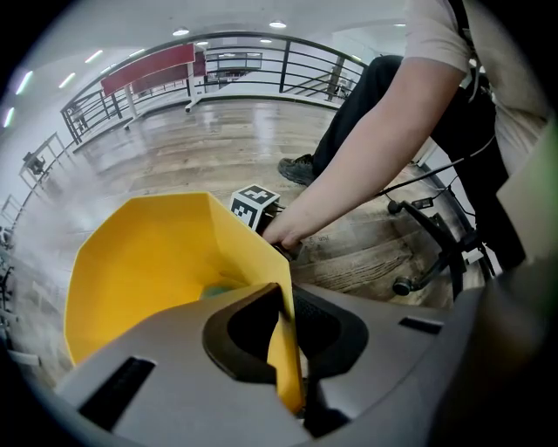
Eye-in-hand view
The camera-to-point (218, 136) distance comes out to 75 centimetres.
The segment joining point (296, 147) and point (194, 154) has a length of 62 centimetres.
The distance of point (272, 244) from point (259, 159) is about 55 centimetres.
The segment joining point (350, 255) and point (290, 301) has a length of 41 centimetres.
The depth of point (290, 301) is 9 centimetres.
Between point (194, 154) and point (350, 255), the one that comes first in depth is point (350, 255).
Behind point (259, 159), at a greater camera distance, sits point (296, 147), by 13 centimetres.
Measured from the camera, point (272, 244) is 25 centimetres away.
